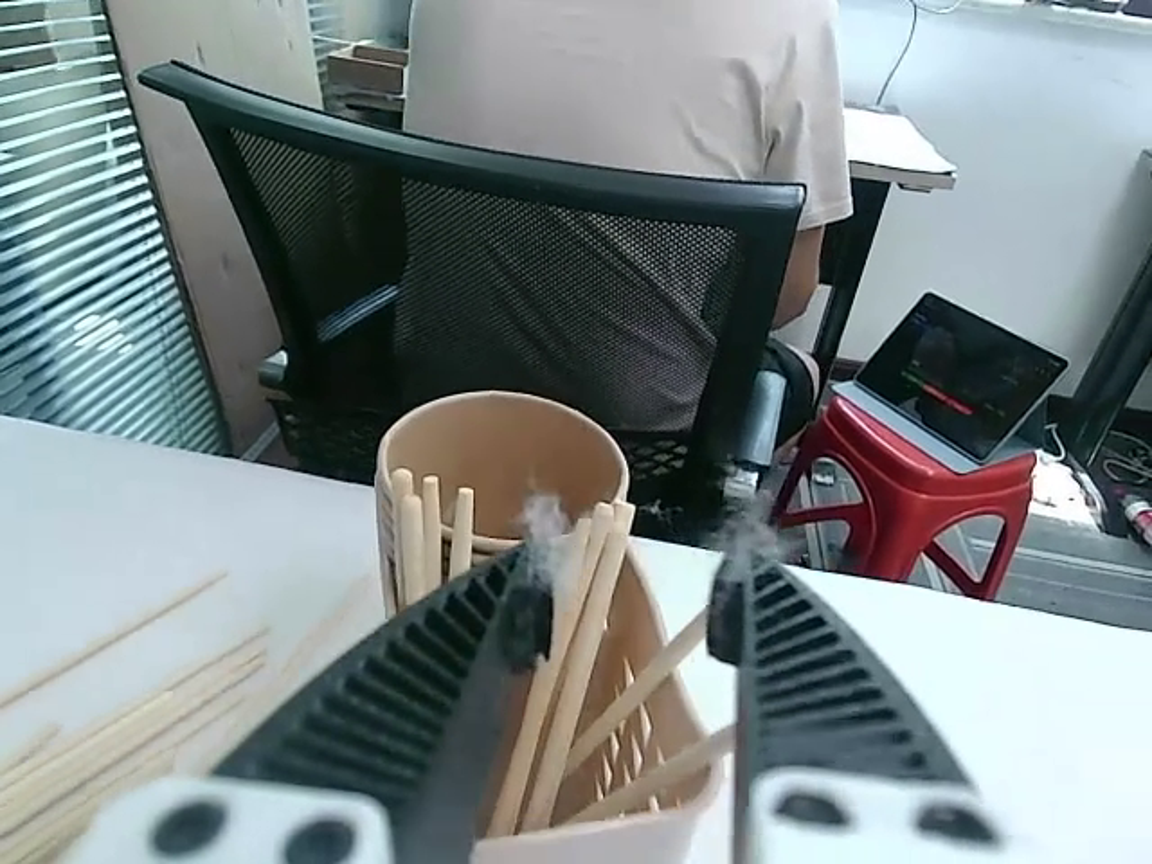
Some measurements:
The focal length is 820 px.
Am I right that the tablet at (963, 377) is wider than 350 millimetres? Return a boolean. False
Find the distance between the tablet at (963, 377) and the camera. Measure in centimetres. The depth is 116.7 centimetres.
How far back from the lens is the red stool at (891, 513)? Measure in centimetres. Somewhere near 113.8 centimetres.
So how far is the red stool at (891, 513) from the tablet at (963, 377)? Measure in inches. It comes to 8.8 inches.
